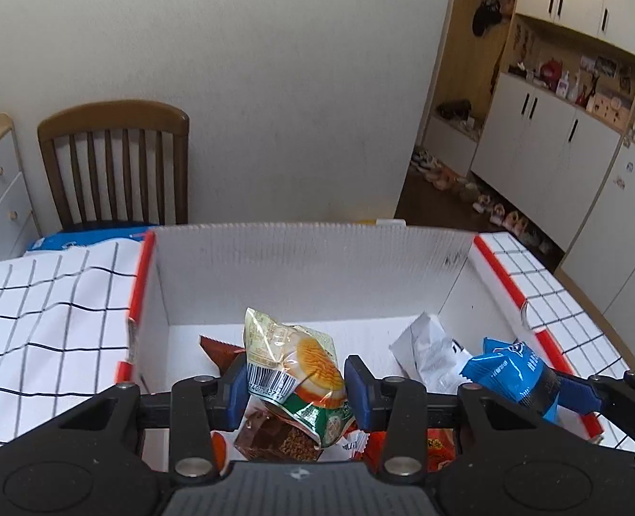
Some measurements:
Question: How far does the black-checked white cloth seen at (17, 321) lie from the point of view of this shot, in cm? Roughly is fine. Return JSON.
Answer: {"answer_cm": 25}

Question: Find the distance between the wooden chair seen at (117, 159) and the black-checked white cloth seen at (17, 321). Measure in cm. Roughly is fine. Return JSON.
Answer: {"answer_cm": 71}

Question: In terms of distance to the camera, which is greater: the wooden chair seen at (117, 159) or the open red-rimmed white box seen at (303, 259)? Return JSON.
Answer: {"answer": "wooden chair"}

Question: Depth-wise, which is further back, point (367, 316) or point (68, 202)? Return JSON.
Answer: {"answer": "point (68, 202)"}

